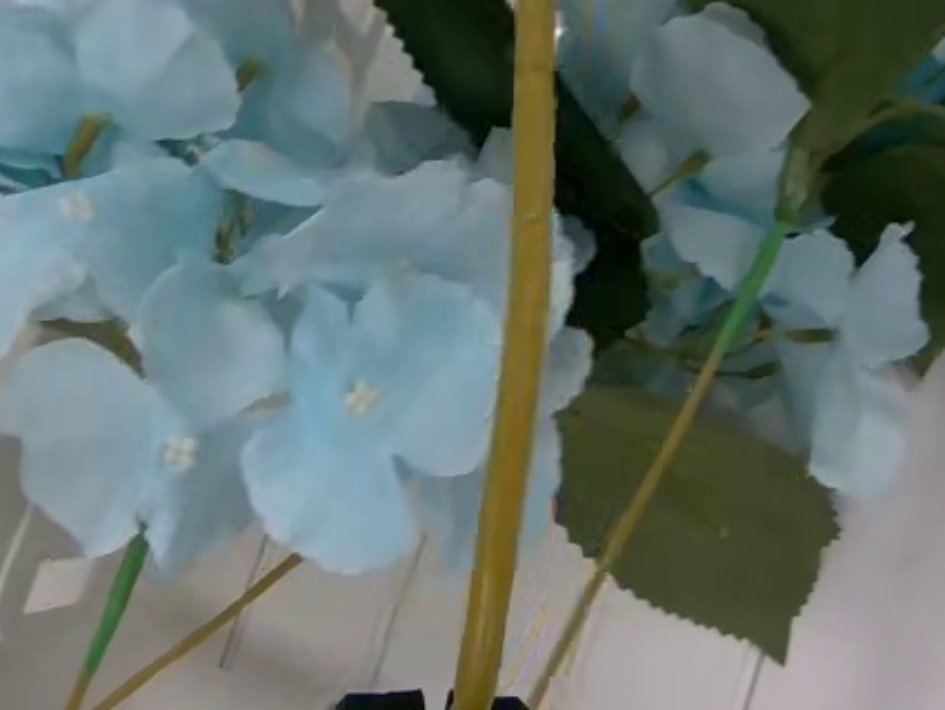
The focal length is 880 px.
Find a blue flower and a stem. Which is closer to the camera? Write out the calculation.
Blue flower: pixel (414, 370), depth: about 14.9 cm
Stem: pixel (770, 248), depth: about 19.7 cm
Compare the depths: 14.9 < 19.7
Closer: blue flower
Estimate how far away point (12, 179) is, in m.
0.156
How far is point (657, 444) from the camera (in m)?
0.252
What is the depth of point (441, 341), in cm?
14.9
